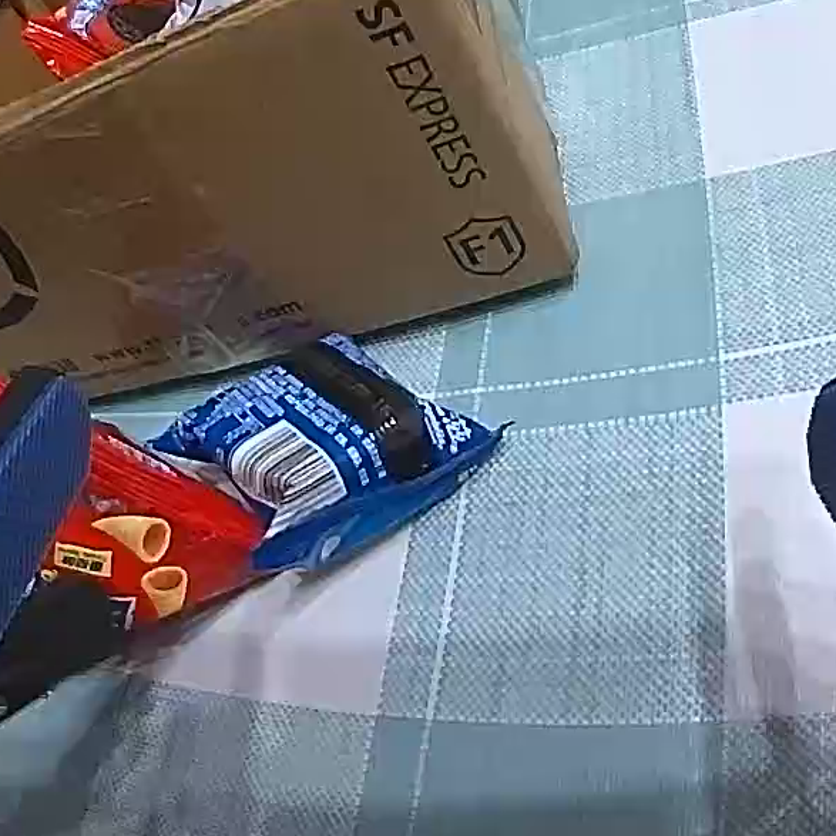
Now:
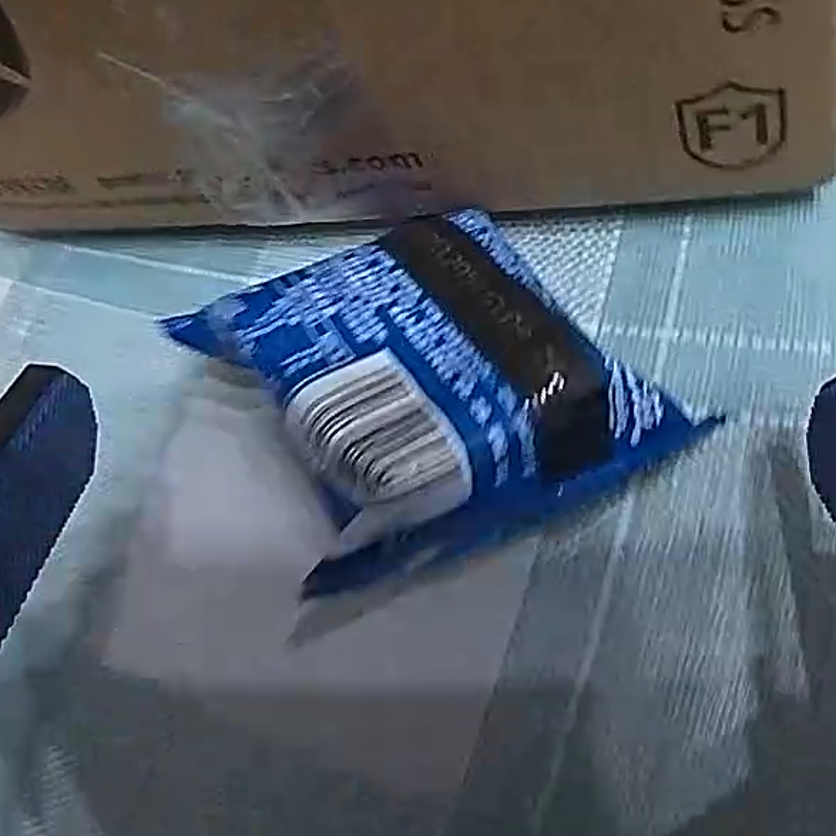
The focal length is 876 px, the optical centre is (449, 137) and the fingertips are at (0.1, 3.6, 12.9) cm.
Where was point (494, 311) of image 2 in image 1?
[346, 385]
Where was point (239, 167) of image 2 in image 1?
[187, 331]
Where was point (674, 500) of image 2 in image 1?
[492, 488]
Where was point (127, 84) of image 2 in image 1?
[103, 286]
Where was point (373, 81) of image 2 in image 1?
[256, 259]
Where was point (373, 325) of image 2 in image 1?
[275, 407]
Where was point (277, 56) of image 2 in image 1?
[193, 253]
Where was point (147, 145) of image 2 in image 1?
[123, 327]
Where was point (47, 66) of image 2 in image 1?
[48, 280]
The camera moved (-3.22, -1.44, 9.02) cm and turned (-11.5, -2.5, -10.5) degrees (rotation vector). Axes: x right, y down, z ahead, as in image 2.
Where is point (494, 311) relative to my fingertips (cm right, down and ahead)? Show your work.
In image 1: (346, 385)
Lens distortion: small
Without the rotation = (346, 385) rotated by (11.5, 2.5, 10.5) degrees = (361, 185)
Disparity in x = 361 - 494 = -133 px
Pixels from centre = 361 - 449 = -88 px
Depth = (focal length * move right - pixels from centre * move ahead) / disparity = (876 * (-3.22) - (-88) * 9.02) / (-133) = (-2820.72 - (-793.76)) / (-133) = -2026.96 / (-133) = 15.2 cm
Right of the camera = (x - centre x) * depth / focal length = (494 - 449) * 15.2 / 876 = 0.8 cm
Down from the camera = (y - centre y) * depth / focal length = (311 - 137) * 15.2 / 876 = 3.0 cm
From the fingertips = (right, down, depth) - fingertips = (0.8, 3.0, 15.2) - (0.1, 3.6, 12.9) = (0.7, -0.6, 2.3) cm
Between the fingers? no
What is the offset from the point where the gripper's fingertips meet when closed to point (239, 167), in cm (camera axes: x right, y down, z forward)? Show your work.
In image 1: (187, 331)
Lens distortion: too large to triangulate
Estimated depth ~ 18.9 cm
Right of the camera = (x - centre x) * depth / focal length = (239 - 449) * 18.9 / 876 = -4.5 cm
Down from the camera = (y - centre y) * depth / focal length = (167 - 137) * 18.9 / 876 = 0.6 cm
From the fingertips = (right, down, depth) - fingertips = (-4.5, 0.6, 18.9) - (0.1, 3.6, 12.9) = (-4.6, -3.0, 6.0) cm
Between the fingers? no
